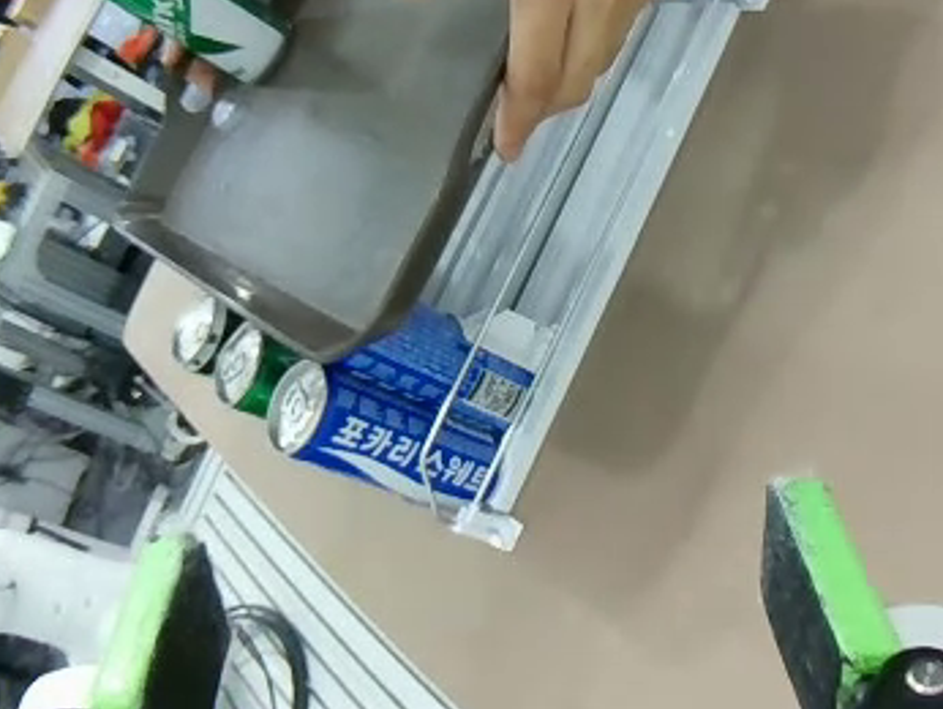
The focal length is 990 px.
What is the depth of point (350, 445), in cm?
50.2
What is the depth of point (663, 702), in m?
0.448
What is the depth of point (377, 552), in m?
0.631
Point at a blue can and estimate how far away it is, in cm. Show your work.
Pixel: (333, 421)
Edge pixels: (367, 482), (399, 397)
Size in the image = √((399 − 367)² + (482 − 397)²) = 91 px
Actual size ≈ 4.9 cm
Distance from the camera = focal length × actual size / size in the image = 990 × 4.9 / 91 = 53.3 cm
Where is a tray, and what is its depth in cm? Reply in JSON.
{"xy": [309, 203], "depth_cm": 55.4}
